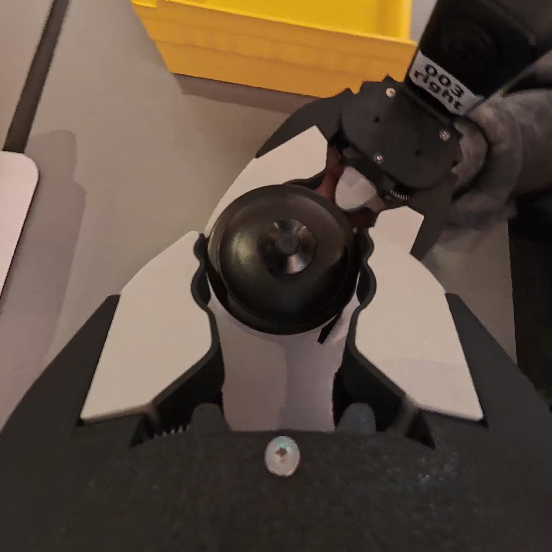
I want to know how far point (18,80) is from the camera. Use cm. Its depth is about 34.7cm.
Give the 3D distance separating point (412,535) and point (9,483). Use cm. 6.5cm or so.
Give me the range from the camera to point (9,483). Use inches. Somewhere near 2.1in.
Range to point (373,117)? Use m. Around 0.161m.
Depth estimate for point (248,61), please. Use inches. Around 12.1in.
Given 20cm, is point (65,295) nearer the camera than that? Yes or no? no
